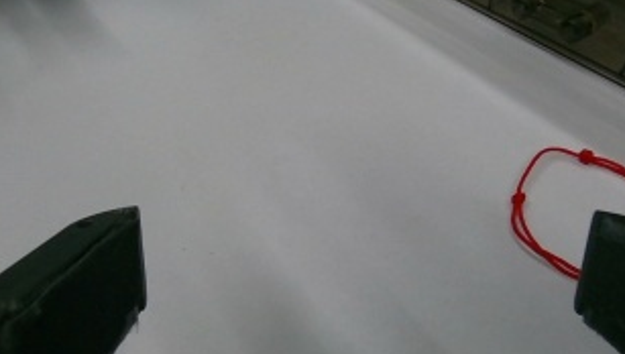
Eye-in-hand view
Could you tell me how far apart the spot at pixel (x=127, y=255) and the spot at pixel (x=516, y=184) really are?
139 millimetres
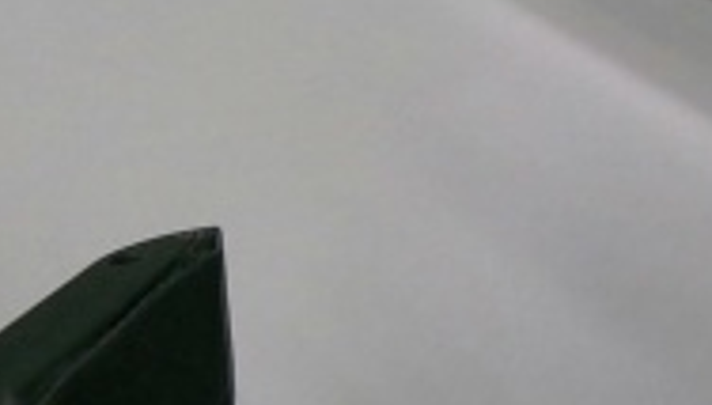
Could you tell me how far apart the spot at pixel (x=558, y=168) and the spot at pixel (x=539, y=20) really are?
52 millimetres
